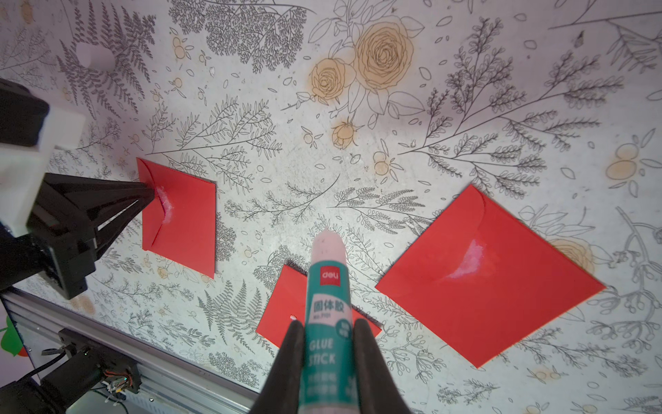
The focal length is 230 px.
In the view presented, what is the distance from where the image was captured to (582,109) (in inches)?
5.39

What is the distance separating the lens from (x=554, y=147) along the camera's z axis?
146mm

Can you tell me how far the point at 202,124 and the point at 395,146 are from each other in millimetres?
183

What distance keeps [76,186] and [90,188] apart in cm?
1.0

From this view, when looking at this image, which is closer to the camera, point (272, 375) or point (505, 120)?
point (272, 375)

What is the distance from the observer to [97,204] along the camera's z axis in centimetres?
20.1

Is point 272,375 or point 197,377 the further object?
point 197,377

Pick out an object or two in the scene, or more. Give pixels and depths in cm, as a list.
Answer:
- glue stick (326, 286): 9.5 cm

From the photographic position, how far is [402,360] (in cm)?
22.9

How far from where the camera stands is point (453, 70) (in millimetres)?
151

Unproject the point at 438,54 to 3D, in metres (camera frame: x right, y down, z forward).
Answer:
(0.073, -0.090, 0.151)

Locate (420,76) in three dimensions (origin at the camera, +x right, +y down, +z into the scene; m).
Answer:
(0.064, -0.081, 0.158)

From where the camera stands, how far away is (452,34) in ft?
0.480

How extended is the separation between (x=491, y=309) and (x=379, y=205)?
119 mm

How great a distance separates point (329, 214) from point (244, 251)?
0.110 m

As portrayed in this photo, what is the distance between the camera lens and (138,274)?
33.3cm

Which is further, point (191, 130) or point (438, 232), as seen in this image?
point (191, 130)

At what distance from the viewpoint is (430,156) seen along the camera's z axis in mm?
170
